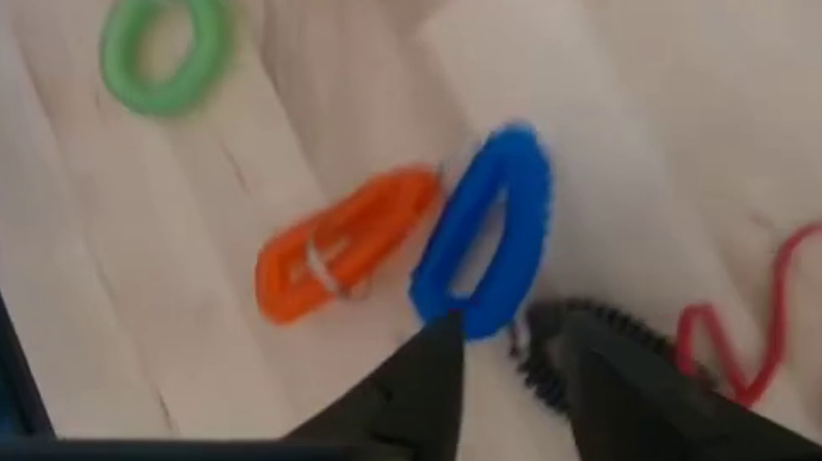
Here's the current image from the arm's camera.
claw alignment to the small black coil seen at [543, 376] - 0.01 metres to the right / 0.03 metres down
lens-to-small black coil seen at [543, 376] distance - 0.15 metres
